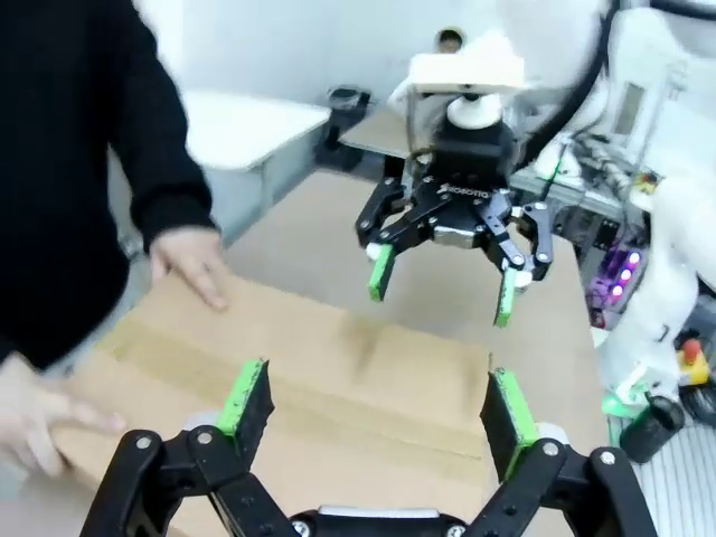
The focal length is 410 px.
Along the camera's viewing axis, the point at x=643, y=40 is 86.9 inches out.
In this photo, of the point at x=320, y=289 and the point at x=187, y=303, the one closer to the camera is the point at x=187, y=303.
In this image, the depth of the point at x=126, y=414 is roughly 10.6 inches.
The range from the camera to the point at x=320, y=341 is 14.1 inches.
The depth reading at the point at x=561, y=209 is 63.1 inches.
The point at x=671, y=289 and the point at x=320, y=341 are 22.5 inches apart.
